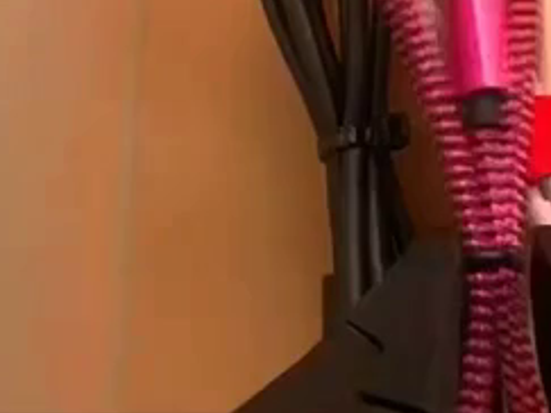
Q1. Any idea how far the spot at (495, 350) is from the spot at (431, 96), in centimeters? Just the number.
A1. 3.6

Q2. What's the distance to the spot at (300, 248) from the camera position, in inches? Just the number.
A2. 6.1

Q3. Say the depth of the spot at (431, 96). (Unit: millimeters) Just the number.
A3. 103

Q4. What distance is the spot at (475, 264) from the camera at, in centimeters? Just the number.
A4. 9.4

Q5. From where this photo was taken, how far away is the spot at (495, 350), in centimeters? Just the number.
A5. 9.2

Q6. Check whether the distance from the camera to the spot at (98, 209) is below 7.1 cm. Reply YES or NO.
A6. NO

